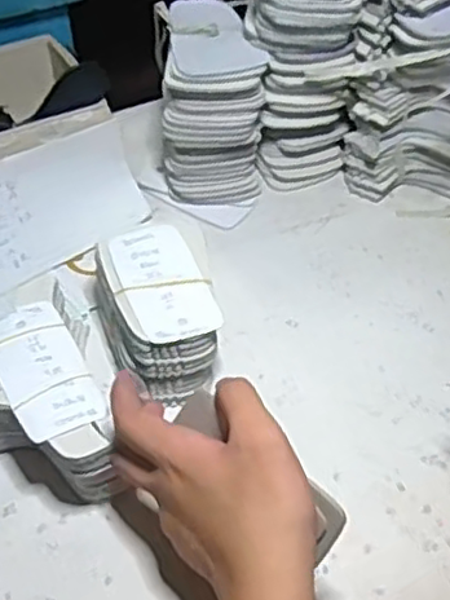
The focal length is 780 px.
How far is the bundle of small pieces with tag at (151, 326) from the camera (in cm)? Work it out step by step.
Opposite edges: (126, 232), (190, 398)
Physical span ≈ 12.3 cm
Span in pixels = √((190 - 126)² + (398 - 232)²) = 178 px
Distance = focal length × physical span / span in pixels = 780 × 12.3 / 178 = 53.9 cm
